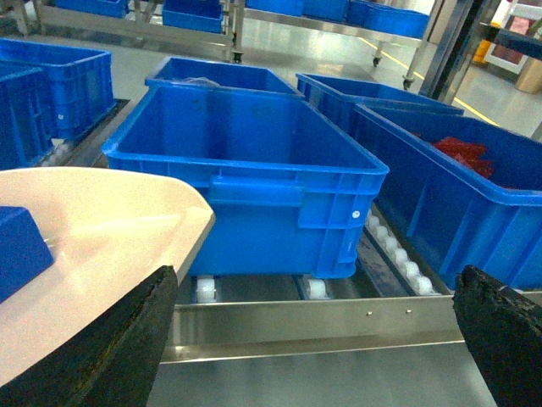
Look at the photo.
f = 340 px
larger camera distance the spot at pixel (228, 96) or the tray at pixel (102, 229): spot at pixel (228, 96)
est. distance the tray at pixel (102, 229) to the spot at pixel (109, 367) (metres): 0.238
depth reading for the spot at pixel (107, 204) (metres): 0.278
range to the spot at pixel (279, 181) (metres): 0.369
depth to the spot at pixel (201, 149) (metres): 0.767
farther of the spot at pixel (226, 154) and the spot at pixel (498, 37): spot at pixel (498, 37)
